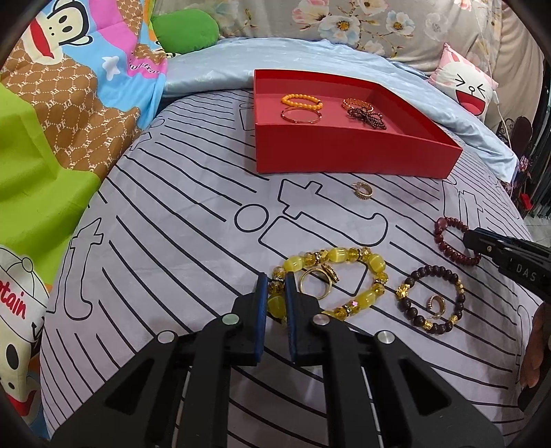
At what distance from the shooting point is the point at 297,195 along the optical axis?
0.569 ft

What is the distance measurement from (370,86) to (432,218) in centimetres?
30.1

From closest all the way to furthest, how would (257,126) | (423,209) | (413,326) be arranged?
(413,326), (257,126), (423,209)

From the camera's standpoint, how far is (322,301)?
4.78 inches

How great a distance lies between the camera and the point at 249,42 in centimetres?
68.9

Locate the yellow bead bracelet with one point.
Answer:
[331, 279]

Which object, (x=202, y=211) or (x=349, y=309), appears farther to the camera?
(x=202, y=211)

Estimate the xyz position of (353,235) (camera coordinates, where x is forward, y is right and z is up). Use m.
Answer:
(0.151, 0.059, -0.008)

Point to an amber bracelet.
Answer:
(358, 103)

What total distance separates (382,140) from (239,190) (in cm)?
13.4

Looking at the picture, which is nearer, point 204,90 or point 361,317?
point 361,317

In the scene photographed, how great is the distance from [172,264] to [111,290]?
0.174 ft

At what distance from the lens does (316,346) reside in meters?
0.06

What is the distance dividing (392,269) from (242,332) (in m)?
0.12

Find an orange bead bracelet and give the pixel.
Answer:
(301, 102)

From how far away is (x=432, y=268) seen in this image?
0.427 ft

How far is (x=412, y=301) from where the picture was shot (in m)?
0.12

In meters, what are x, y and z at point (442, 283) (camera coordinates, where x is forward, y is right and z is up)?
(0.126, 0.134, -0.048)

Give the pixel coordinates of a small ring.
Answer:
(436, 305)

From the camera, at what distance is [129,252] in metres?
0.13

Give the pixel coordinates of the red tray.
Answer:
[344, 152]

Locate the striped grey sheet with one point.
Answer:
(193, 248)

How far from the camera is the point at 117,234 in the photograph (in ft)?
0.46
